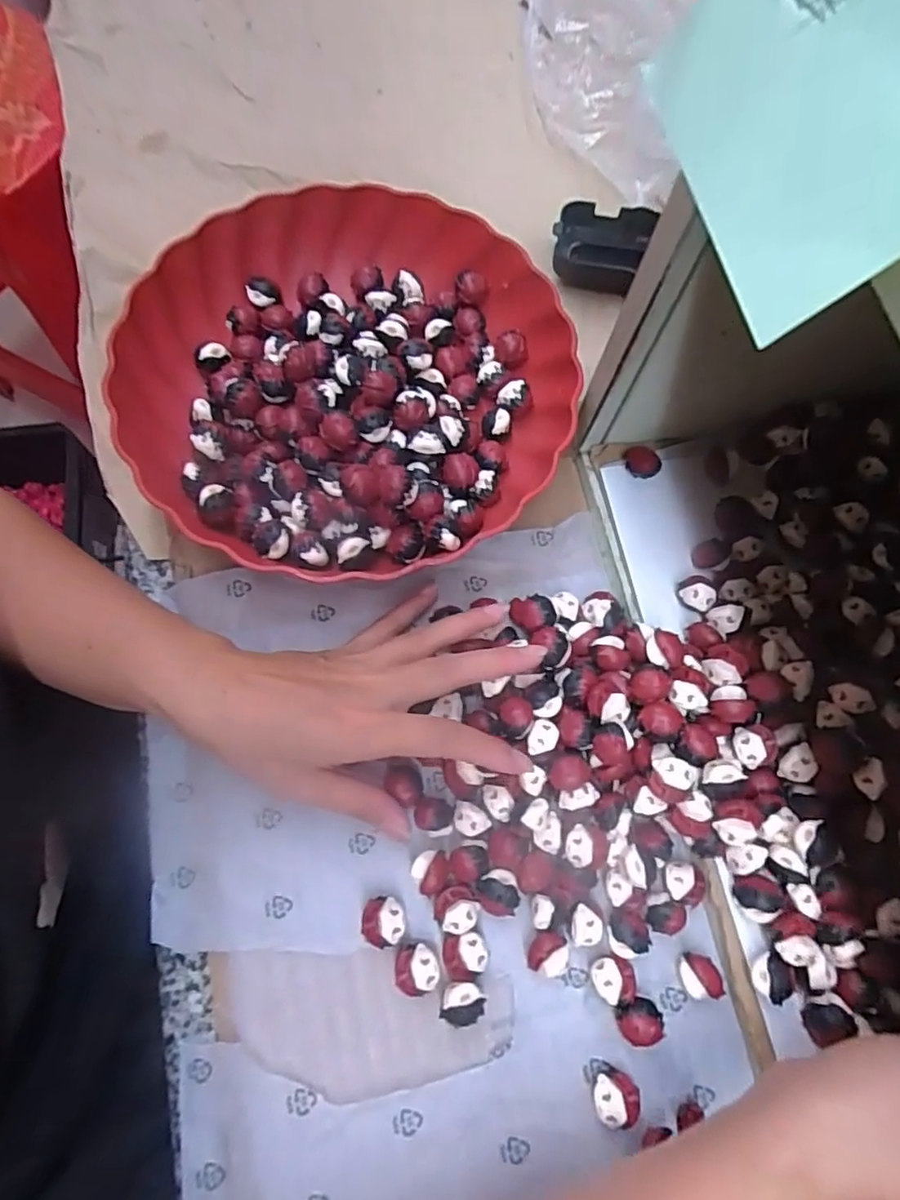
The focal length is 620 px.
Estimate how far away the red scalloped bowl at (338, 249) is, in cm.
34.4
